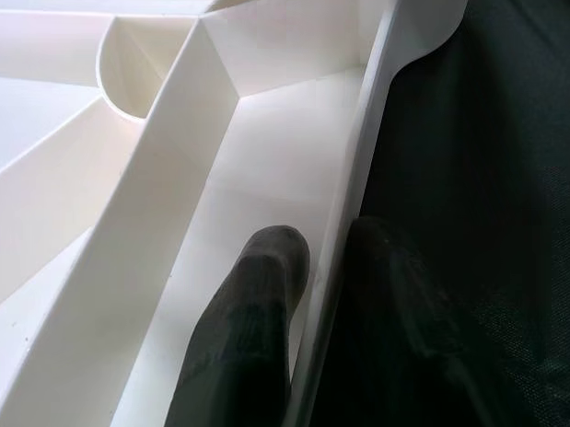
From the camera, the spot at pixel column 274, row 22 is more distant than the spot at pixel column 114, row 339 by 0.9 inches.
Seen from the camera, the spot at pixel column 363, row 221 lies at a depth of 3.6 inches.
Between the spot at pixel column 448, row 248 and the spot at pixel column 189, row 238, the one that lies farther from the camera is the spot at pixel column 189, row 238.
